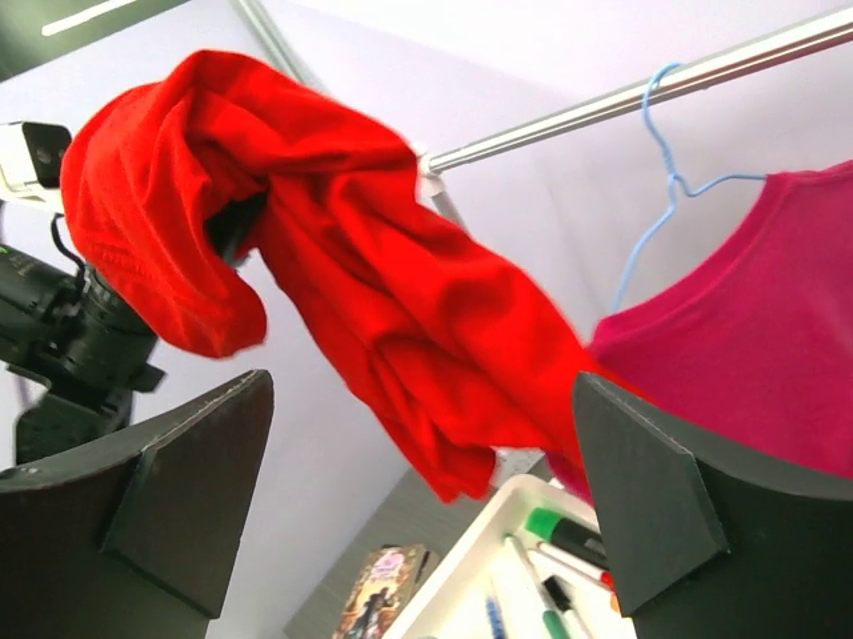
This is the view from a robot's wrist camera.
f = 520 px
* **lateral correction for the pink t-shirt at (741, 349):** 28.7cm to the right
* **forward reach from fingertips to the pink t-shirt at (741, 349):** 20.0cm
